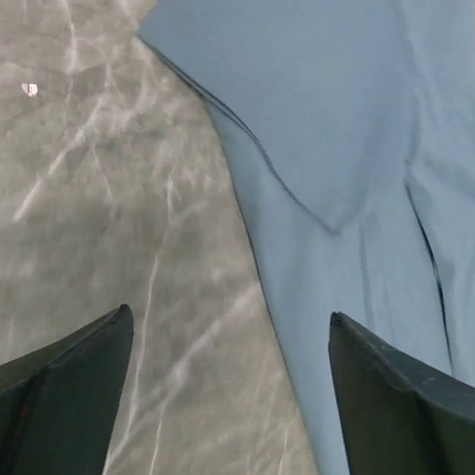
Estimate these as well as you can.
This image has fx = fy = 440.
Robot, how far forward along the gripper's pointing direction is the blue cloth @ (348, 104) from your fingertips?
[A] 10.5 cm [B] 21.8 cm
[B]
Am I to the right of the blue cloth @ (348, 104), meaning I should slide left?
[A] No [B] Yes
[A]
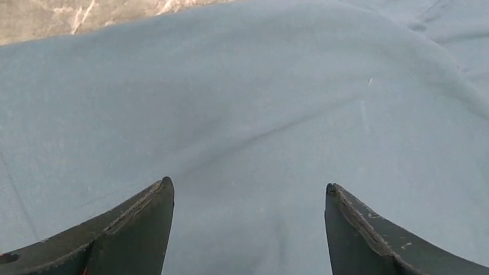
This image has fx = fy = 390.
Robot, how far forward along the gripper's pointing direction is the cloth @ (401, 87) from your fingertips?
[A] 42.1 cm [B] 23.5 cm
[B]
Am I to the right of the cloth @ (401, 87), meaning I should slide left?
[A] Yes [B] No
[B]
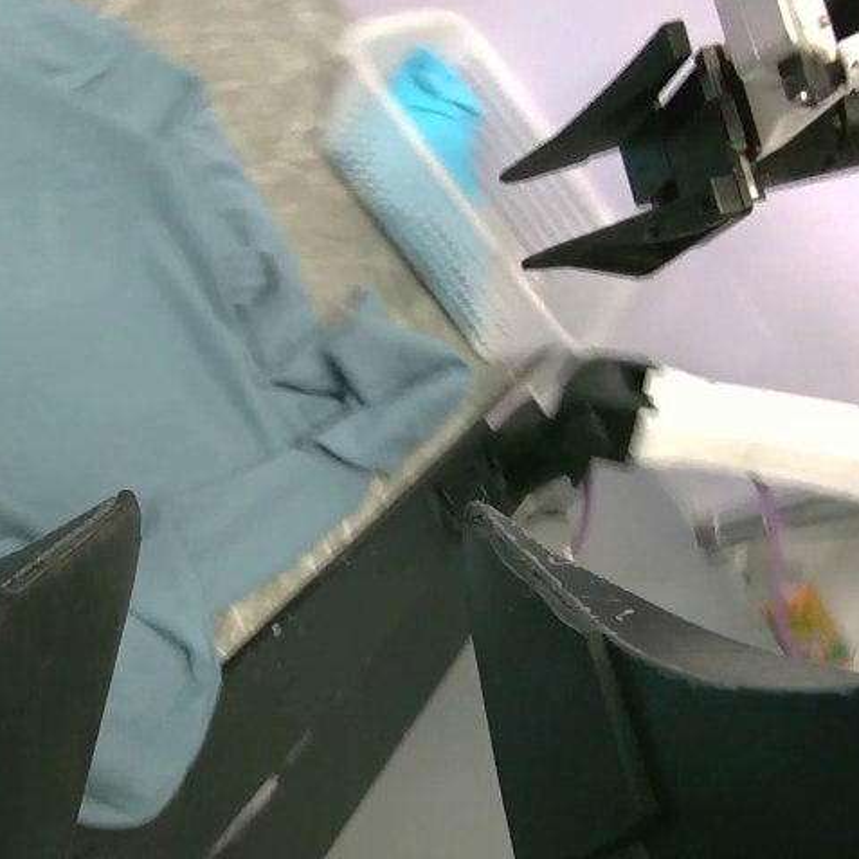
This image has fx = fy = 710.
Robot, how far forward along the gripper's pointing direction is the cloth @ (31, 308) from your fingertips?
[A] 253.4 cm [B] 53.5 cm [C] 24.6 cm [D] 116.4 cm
[C]
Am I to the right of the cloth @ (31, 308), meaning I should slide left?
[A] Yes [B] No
[A]
